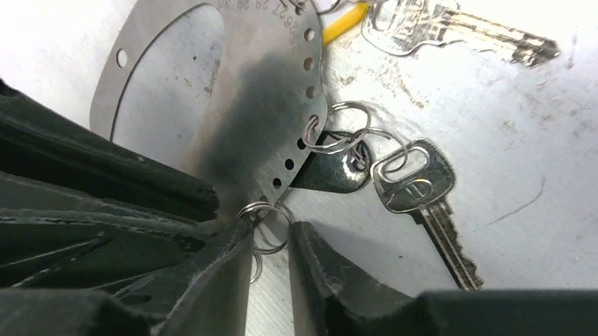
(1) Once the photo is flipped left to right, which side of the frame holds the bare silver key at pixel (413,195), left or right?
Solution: Left
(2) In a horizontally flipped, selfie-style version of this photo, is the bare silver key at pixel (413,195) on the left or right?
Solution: Left
